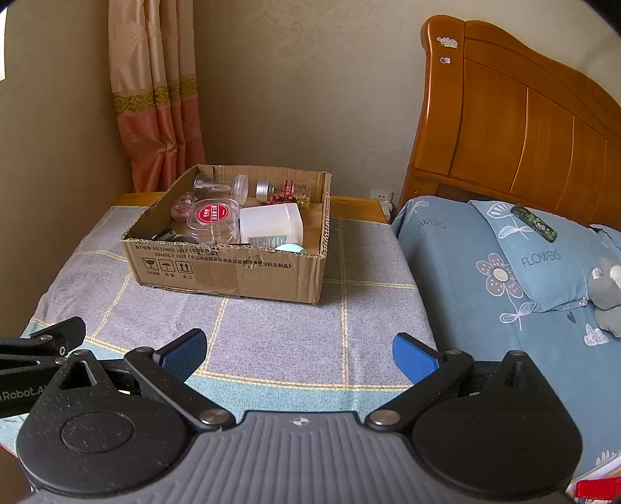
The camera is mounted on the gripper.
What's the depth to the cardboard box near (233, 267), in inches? 12.6 inches
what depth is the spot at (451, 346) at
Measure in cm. 45.7 centimetres
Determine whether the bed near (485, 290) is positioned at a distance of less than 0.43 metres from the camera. No
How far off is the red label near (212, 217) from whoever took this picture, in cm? 38.5 centimetres
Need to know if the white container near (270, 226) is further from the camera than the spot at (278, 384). Yes
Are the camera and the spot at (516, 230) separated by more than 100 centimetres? No
